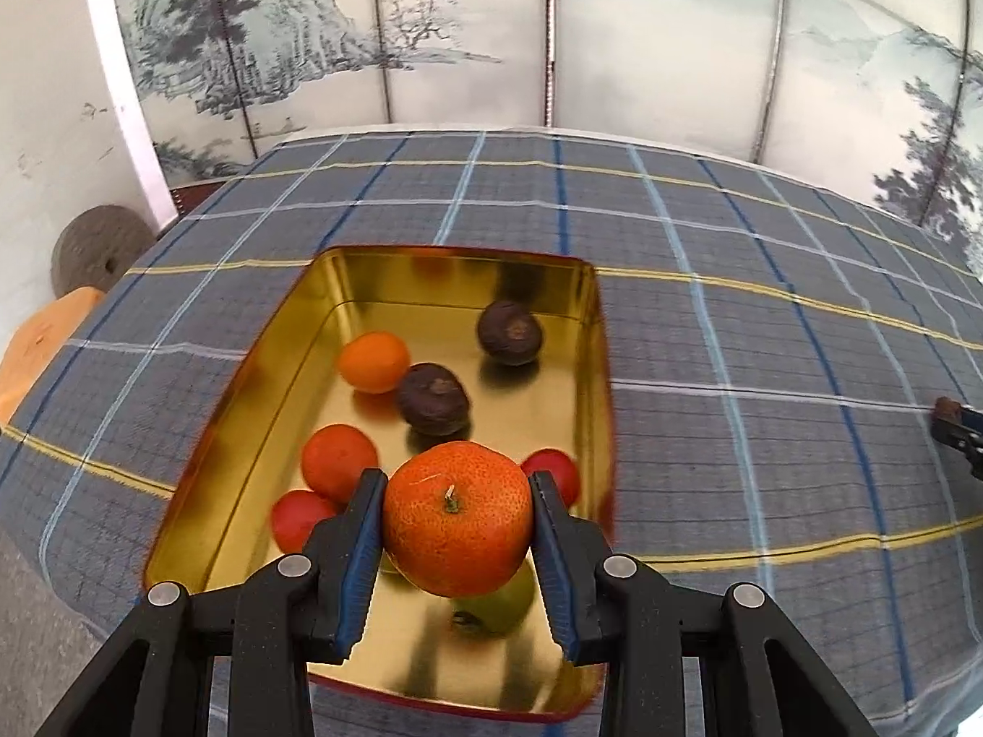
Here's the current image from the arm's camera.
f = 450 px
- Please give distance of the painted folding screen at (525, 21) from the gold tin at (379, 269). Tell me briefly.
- The distance is about 81.9 centimeters.
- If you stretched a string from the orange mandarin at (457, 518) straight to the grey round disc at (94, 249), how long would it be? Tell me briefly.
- 166.7 centimeters
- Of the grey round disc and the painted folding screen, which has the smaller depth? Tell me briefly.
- Pretty sure it's the painted folding screen.
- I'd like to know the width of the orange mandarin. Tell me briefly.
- About 3.4 centimeters across.
